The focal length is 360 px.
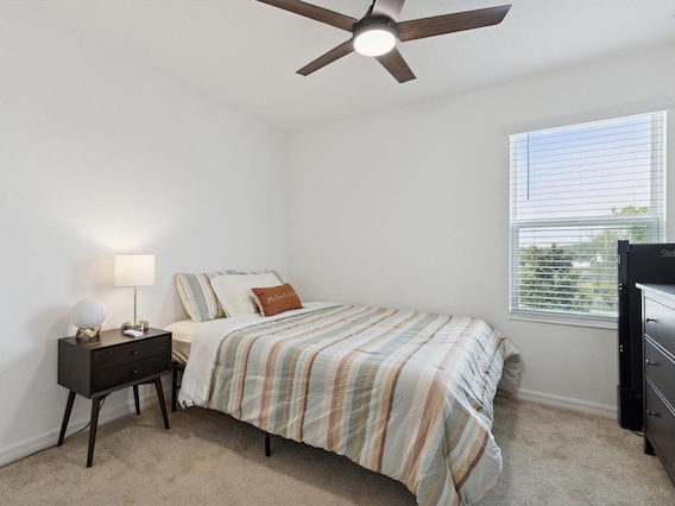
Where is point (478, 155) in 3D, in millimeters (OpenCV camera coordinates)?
(1210, -846, 3123)

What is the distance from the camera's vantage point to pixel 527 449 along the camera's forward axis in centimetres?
218

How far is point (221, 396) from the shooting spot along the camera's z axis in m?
2.19

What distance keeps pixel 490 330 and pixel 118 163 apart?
3035 millimetres

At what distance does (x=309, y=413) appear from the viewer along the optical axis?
185 cm

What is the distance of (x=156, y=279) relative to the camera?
276 cm

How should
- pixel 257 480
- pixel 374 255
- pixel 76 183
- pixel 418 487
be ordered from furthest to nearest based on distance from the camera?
1. pixel 374 255
2. pixel 76 183
3. pixel 257 480
4. pixel 418 487

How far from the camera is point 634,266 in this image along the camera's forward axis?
2360 millimetres

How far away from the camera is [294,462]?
6.57ft

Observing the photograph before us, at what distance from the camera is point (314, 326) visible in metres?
2.57

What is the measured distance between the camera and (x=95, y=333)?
2.20 m

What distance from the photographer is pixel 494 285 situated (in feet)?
10.0

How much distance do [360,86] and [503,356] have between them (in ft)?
8.07

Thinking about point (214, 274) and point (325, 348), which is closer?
point (325, 348)

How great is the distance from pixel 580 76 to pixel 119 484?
3992mm

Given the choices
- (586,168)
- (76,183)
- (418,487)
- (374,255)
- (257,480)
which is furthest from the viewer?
(374,255)

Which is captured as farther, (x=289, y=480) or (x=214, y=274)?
(x=214, y=274)

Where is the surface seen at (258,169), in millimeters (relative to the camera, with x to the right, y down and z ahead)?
(-855, -901, 3794)

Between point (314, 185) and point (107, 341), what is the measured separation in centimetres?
258

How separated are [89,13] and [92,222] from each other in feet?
4.21

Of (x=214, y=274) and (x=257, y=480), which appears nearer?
(x=257, y=480)

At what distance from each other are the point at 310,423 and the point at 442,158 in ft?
8.22

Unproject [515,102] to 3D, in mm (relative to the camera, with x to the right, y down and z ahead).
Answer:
(1454, -1235, 2985)
